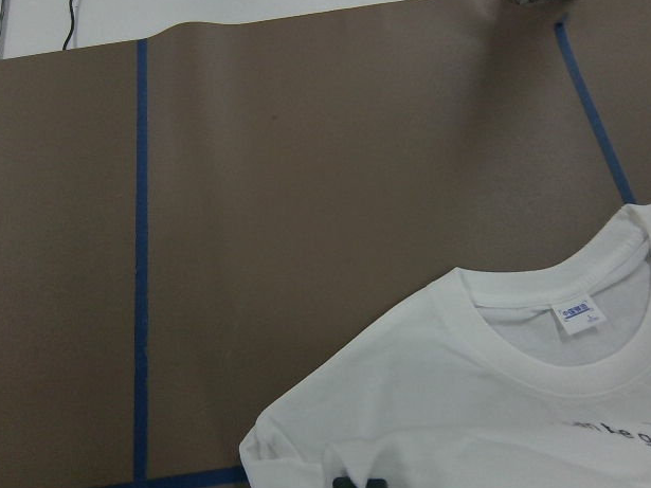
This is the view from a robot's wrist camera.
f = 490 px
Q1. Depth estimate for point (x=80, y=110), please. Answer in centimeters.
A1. 46 cm.

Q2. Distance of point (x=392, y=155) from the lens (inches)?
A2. 17 in.

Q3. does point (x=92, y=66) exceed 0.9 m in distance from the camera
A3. No.

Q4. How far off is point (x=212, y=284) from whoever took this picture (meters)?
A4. 0.39 m.

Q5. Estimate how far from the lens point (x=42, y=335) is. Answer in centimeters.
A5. 38 cm.

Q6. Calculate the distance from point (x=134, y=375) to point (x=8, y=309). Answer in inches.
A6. 5 in.

